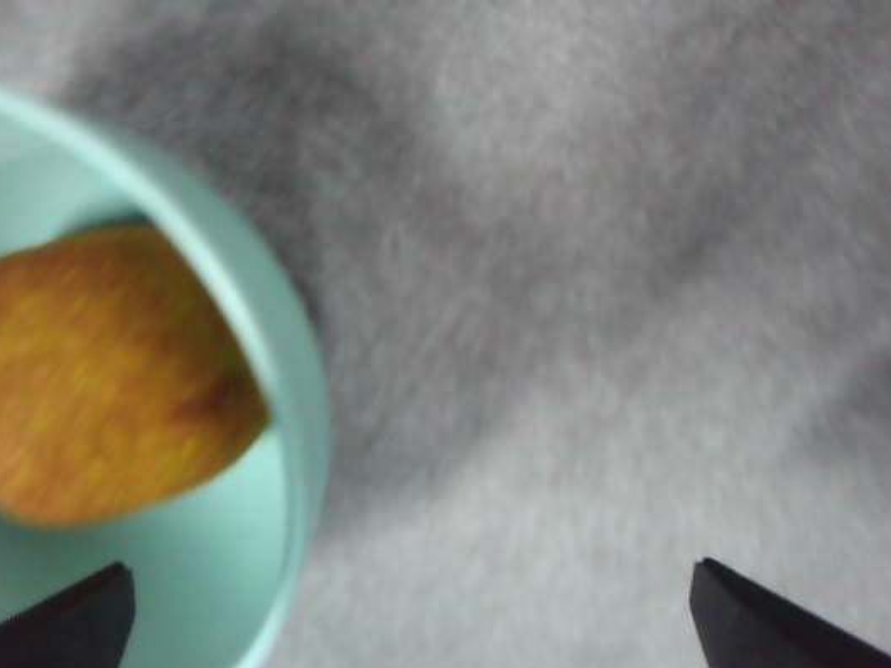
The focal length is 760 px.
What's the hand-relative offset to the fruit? You'd move 2.3 inches to the left, 1.1 inches up and 0.8 inches forward.
